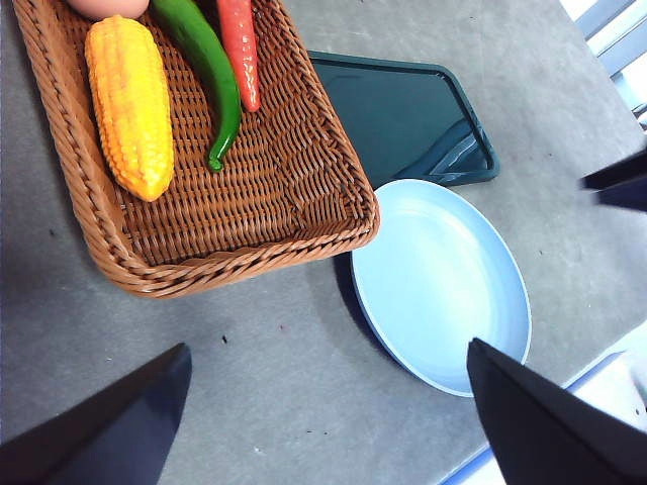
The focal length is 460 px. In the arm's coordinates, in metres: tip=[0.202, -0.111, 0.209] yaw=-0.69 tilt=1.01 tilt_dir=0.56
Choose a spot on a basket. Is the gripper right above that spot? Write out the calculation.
Basket: pixel (253, 216)
Going straight down, the gripper lands at: (184, 457)
Gap right in the image ≈ 0.019 m
Gap up in the image ≈ 0.164 m
Image right, in the arm's axes = (cos(yaw), sin(yaw)) = (cos(-0.69), sin(-0.69)) = (0.771, -0.637)
Image up, in the arm's axes = (-sin(yaw), cos(yaw)) = (0.637, 0.771)
Move = gap right × image right + gap up × image up = 0.019 × (0.771, -0.637) + 0.164 × (0.637, 0.771) = (0.119, 0.114) m
New position = tip + move = (0.202, -0.111) + (0.119, 0.114) = (0.321, 0.003) m
Length of the move = √(0.119² + 0.114²) = 0.165 m
Lined up (within 0.02 m)? 0.165 ≥ 0.02, so no
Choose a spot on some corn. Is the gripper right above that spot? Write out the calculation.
Corn: pixel (130, 103)
Going straight down, the gripper lands at: (184, 457)
Gap right in the image ≈ -0.079 m
Gap up in the image ≈ 0.184 m
Image right, in the arm's axes = (cos(yaw), sin(yaw)) = (cos(-0.69), sin(-0.69)) = (0.771, -0.637)
Image up, in the arm's axes = (-sin(yaw), cos(yaw)) = (0.637, 0.771)
Move = gap right × image right + gap up × image up = -0.079 × (0.771, -0.637) + 0.184 × (0.637, 0.771) = (0.056, 0.192) m
New position = tip + move = (0.202, -0.111) + (0.056, 0.192) = (0.258, 0.081) m
Length of the move = √(0.056² + 0.192²) = 0.200 m
Lined up (within 0.02 m)? 0.200 ≥ 0.02, so no
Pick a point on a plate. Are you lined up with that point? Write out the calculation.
Plate: pixel (444, 282)
Going straight down, the gripper lands at: (184, 457)
Gap right in the image ≈ 0.214 m
Gap up in the image ≈ 0.162 m
Image right, in the arm's axes = (cos(yaw), sin(yaw)) = (cos(-0.69), sin(-0.69)) = (0.771, -0.637)
Image up, in the arm's axes = (-sin(yaw), cos(yaw)) = (0.637, 0.771)
Move = gap right × image right + gap up × image up = 0.214 × (0.771, -0.637) + 0.162 × (0.637, 0.771) = (0.268, -0.011) m
New position = tip + move = (0.202, -0.111) + (0.268, -0.011) = (0.470, -0.122) m
Length of the move = √(0.268² + (-0.011)²) = 0.268 m
Lined up (within 0.02 m)? 0.268 ≥ 0.02, so no
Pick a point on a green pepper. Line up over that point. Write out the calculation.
Green pepper: pixel (208, 71)
Going straight down, the gripper lands at: (184, 457)
Gap right in the image ≈ -0.037 m (as if seen from straight overhead; perspective puts the point's pixel right of the landing spot)
Gap up in the image ≈ 0.265 m
Image right, in the arm's axes = (cos(yaw), sin(yaw)) = (cos(-0.69), sin(-0.69)) = (0.771, -0.637)
Image up, in the arm's axes = (-sin(yaw), cos(yaw)) = (0.637, 0.771)
Move = gap right × image right + gap up × image up = -0.037 × (0.771, -0.637) + 0.265 × (0.637, 0.771) = (0.140, 0.228) m
New position = tip + move = (0.202, -0.111) + (0.140, 0.228) = (0.342, 0.117) m
Length of the move = √(0.140² + 0.228²) = 0.268 m
Lined up to begin with (within 0.02 m)? 0.268 ≥ 0.02, so no
